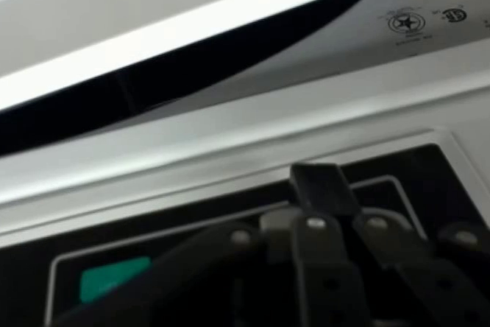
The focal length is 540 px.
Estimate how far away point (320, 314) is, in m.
0.089
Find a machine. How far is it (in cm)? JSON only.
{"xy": [59, 55], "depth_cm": 20.9}
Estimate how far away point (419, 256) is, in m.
0.112
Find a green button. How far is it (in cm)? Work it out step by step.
Pixel: (98, 276)
Edges: (80, 289), (146, 256)
Span in the image = √((146 - 80)² + (289 - 256)²) = 74 px
True span ≈ 2.4 cm
Distance = focal length · true span / span in the image = 540 · 2.4 / 74 = 17.5 cm
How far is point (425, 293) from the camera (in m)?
0.095
